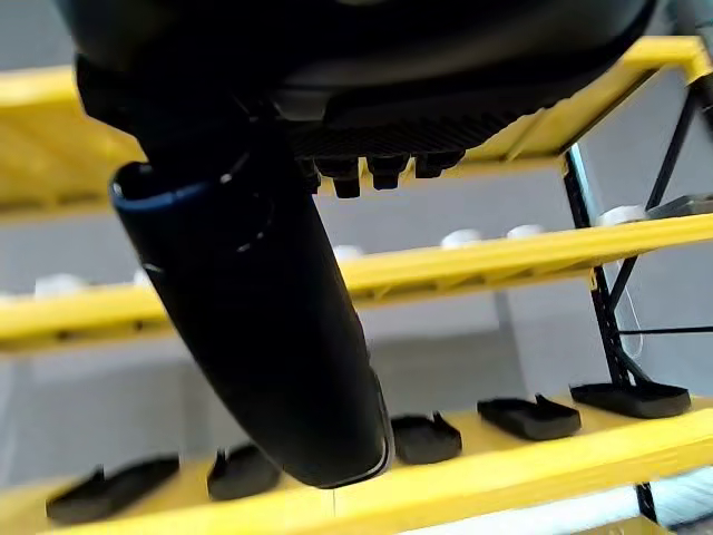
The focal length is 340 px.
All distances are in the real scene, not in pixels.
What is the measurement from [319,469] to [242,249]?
0.065 meters

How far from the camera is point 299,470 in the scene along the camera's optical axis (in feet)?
0.289

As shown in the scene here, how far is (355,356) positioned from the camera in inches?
2.98

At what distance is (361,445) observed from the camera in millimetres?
86

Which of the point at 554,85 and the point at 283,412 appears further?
the point at 283,412

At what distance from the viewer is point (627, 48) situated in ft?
0.153

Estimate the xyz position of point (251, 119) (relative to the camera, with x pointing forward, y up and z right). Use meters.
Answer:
(0.051, 0.024, -0.016)

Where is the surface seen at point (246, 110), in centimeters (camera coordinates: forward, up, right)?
(5.1, 2.5, -1.6)

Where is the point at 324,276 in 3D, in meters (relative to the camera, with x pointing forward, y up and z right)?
(0.065, 0.000, -0.006)

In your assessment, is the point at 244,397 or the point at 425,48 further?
the point at 244,397

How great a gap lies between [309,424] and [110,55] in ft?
0.241

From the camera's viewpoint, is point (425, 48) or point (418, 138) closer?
point (425, 48)

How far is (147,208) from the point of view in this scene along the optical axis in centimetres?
4.9

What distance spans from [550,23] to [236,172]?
0.046 metres

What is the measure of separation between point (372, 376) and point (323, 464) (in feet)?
0.084

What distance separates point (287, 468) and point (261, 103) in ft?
0.281

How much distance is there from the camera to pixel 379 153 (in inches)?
2.99

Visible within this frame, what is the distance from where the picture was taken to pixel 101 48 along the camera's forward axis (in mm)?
44

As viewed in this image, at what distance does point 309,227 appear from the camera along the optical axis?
0.061 meters

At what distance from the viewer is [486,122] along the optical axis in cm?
6.4

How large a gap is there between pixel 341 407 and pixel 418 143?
6.0 centimetres
